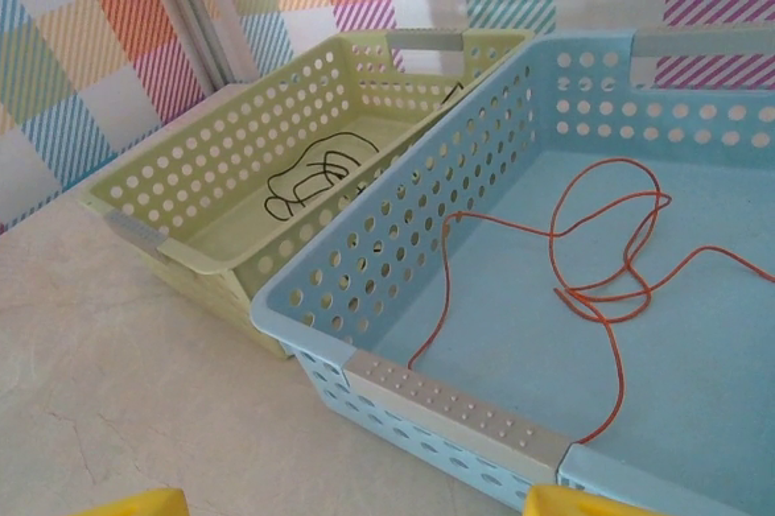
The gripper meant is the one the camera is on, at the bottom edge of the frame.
the green basket at pixel <218, 205> L/R of the jaws = left
distance camera to the blue plastic basket at pixel <688, 448> (mm) = 211
left/right shift for the blue plastic basket at pixel <688, 448> (mm; positive means right) = +139
the green basket at pixel <218, 205> approach depth from the fingertips (mm) = 386
